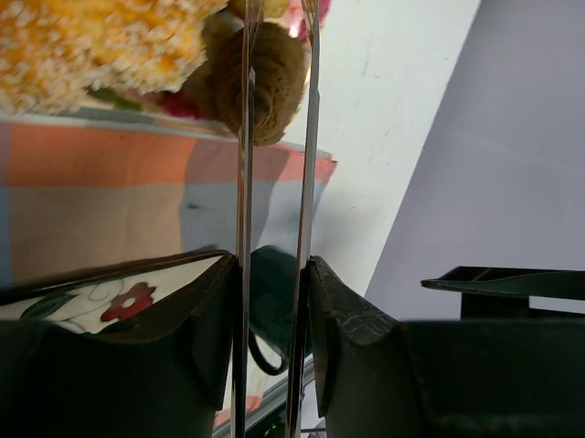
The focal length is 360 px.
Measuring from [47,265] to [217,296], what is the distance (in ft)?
0.482

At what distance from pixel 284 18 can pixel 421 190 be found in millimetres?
505

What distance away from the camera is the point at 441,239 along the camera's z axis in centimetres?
67.0

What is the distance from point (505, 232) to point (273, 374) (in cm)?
47.7

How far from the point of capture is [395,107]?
46.1 centimetres

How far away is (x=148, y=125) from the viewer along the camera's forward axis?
0.693 ft

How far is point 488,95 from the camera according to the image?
0.596 meters

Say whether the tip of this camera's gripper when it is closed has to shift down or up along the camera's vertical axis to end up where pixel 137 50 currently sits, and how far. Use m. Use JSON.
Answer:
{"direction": "up", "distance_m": 0.072}

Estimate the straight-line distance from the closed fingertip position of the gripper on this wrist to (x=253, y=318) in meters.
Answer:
0.197

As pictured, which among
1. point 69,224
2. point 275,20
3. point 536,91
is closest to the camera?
point 69,224

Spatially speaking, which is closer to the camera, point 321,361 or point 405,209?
point 321,361

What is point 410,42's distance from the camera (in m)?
0.419

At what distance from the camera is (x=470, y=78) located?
605 millimetres

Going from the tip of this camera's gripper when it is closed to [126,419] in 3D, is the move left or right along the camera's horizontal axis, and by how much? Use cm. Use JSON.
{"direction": "left", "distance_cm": 2.0}

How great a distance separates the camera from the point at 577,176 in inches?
21.23

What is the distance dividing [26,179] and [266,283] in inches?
8.20

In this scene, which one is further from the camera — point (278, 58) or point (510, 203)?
point (510, 203)

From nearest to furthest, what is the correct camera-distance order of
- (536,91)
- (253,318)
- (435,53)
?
(253,318) → (435,53) → (536,91)

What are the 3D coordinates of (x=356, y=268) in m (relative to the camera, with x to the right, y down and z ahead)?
(0.120, 0.079, 0.612)

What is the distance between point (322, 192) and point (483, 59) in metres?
0.423

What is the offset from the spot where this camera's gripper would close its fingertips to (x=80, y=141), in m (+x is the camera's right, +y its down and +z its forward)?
(-0.102, -0.059, 0.037)

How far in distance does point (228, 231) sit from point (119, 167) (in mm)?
120

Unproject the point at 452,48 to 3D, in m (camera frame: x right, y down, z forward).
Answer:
(0.242, -0.253, 0.517)

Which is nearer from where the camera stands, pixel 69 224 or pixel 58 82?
pixel 58 82

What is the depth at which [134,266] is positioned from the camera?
23.9 cm

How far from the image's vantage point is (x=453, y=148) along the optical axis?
0.636m

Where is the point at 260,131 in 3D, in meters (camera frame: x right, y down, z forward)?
(-0.015, -0.055, 0.216)
